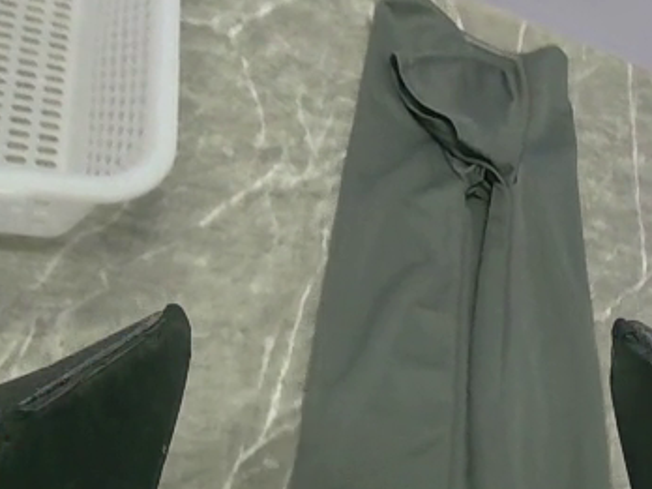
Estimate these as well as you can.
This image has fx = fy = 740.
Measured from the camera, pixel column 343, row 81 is 59.9 centimeters away.
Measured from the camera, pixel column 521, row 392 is 50.2 centimeters away.
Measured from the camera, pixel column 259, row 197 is 50.7 centimeters away.
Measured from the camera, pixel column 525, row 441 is 48.2 centimeters away.
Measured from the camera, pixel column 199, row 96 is 53.4 centimeters away.
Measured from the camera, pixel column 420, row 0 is 68.5 centimeters away.
